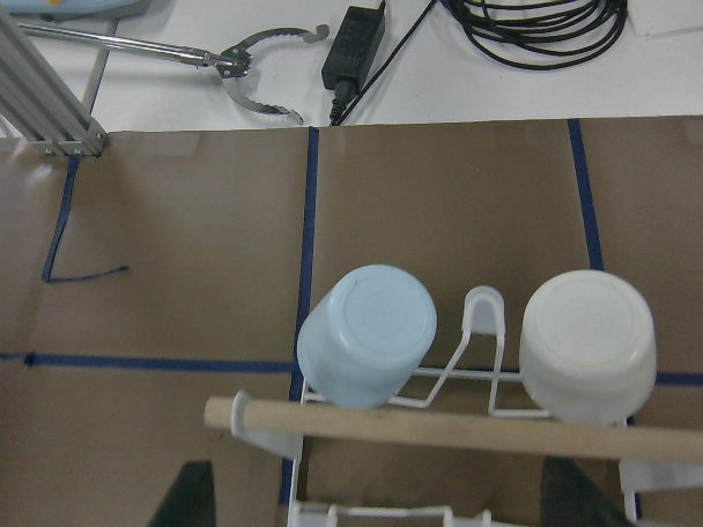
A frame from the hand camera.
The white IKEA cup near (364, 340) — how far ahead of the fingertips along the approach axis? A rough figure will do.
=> 11cm in the pointing direction.
